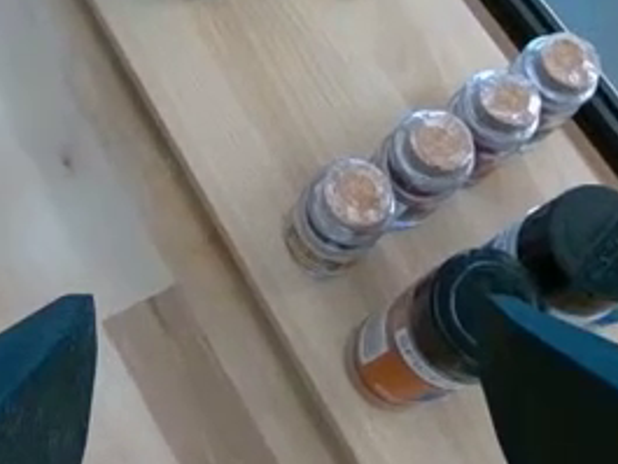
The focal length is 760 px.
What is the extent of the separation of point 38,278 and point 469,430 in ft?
0.73

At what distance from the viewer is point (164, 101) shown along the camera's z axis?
0.38 m

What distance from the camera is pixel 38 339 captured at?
86 mm

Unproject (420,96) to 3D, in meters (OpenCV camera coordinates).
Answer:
(0.060, -0.075, 0.422)

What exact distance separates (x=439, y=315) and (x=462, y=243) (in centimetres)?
13.4

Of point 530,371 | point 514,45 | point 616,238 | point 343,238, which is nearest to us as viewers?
point 530,371

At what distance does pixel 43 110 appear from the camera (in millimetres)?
411

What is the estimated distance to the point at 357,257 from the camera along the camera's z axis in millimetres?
356

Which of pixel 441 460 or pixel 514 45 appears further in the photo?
pixel 514 45

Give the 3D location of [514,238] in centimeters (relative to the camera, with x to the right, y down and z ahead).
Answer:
(7.8, 0.2, 30.2)

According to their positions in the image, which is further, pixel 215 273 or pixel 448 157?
pixel 215 273

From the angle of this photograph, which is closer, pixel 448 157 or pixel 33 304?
pixel 448 157

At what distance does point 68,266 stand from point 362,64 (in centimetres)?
19.4

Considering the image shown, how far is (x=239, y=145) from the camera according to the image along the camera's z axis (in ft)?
1.26

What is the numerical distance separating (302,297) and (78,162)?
0.486 ft

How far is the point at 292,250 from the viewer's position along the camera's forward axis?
14.36 inches

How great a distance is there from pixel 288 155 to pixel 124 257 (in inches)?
4.02

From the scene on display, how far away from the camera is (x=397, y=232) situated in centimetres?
38.8

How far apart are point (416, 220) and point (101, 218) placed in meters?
0.17

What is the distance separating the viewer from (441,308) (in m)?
0.27

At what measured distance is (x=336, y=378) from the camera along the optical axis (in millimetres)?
355

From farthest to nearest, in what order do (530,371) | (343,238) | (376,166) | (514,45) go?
(514,45)
(376,166)
(343,238)
(530,371)

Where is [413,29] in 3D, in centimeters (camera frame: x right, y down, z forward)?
(5.9, -11.7, 43.8)
